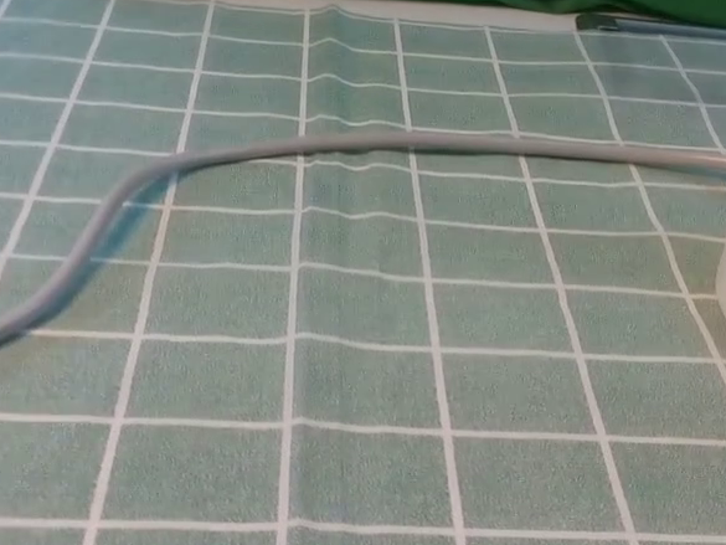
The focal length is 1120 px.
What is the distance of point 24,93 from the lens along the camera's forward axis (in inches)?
19.01

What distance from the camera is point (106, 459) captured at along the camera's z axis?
310mm

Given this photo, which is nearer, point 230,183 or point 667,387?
point 667,387

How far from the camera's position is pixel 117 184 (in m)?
0.43

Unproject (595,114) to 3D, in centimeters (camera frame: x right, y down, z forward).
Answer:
(10.6, -7.3, 51.0)

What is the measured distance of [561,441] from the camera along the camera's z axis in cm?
32.8

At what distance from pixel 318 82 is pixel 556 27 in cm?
15.2

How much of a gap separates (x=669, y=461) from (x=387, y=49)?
293mm

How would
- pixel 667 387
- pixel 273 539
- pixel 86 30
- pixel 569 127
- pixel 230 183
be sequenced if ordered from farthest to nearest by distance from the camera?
1. pixel 86 30
2. pixel 569 127
3. pixel 230 183
4. pixel 667 387
5. pixel 273 539

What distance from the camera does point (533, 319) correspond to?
1.234ft

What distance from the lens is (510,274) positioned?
15.65 inches

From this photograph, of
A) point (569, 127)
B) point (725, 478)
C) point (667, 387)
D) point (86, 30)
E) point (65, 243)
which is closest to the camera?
point (725, 478)

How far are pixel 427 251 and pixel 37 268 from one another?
13.3 cm

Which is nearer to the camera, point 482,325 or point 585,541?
point 585,541

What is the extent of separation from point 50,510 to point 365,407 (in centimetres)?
9.2

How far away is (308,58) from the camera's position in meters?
0.53

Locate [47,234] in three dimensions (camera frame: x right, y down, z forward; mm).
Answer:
(-108, -13, 399)

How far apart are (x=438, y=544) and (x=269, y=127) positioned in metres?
0.23

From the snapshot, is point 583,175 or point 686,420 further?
point 583,175

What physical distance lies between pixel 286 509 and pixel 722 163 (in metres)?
0.27

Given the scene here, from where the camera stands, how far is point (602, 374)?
35.5 cm

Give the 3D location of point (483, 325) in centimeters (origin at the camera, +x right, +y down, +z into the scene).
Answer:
(4.0, 1.8, 37.1)

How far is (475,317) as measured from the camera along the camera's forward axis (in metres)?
0.38
